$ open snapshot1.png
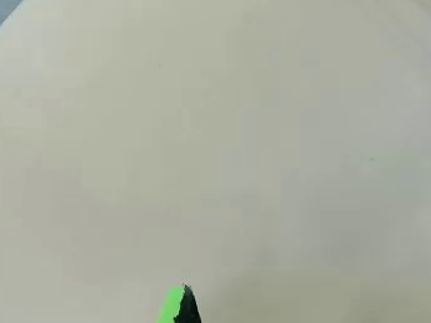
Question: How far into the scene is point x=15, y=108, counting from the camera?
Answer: 329 mm

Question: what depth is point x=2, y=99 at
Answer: 335 mm

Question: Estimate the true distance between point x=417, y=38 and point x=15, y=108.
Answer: 291 mm

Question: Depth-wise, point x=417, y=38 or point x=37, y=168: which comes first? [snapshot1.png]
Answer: point x=417, y=38

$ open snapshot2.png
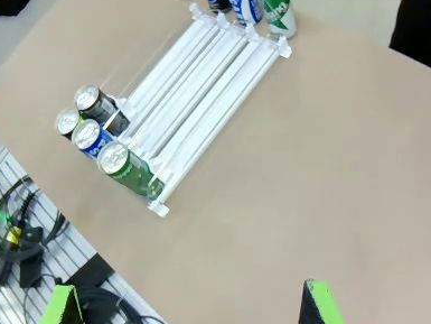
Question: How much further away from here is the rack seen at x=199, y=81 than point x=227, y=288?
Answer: 163 mm

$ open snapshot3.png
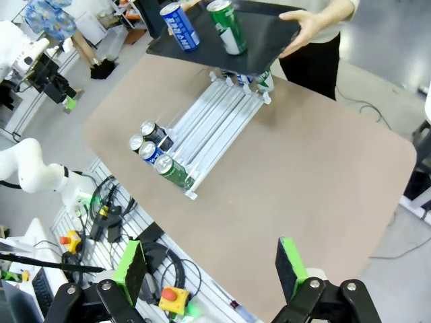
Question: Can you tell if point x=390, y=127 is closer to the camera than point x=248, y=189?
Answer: no

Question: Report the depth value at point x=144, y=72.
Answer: 1019 mm

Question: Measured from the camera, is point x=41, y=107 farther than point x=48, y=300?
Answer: yes

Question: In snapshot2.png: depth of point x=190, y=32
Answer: 819 mm

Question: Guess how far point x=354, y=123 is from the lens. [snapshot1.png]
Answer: 241 mm

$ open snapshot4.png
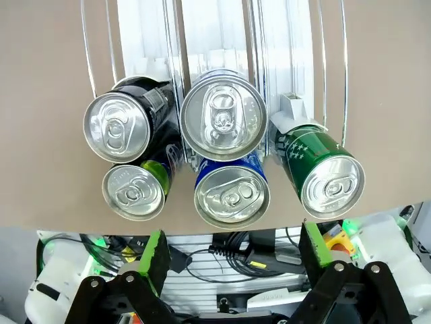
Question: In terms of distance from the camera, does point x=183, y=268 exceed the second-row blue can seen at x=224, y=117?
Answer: yes

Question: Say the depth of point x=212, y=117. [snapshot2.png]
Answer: 718 mm

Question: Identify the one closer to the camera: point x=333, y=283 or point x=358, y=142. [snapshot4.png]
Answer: point x=333, y=283

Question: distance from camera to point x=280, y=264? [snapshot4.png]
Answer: 522 mm

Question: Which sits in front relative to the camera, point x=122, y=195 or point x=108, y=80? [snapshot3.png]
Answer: point x=122, y=195

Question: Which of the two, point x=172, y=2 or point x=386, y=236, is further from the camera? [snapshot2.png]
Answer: point x=172, y=2

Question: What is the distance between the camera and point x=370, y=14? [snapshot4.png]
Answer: 219 mm

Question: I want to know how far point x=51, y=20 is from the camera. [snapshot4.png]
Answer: 224 mm

